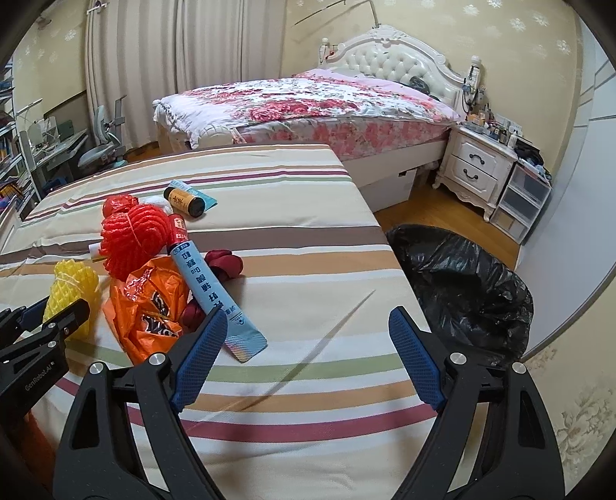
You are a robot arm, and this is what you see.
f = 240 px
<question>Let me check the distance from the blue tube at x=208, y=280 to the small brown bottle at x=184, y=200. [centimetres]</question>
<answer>14</answer>
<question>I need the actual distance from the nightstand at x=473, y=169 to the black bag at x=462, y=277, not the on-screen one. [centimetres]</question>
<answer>146</answer>
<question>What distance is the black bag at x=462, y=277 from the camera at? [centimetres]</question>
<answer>34</answer>
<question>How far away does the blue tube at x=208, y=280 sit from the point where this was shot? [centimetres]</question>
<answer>14</answer>
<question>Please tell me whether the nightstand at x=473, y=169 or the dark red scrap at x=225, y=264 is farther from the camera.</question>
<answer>nightstand</answer>
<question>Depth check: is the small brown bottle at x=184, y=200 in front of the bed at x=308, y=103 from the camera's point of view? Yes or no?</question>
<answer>yes</answer>
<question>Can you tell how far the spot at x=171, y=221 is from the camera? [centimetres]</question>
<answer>20</answer>
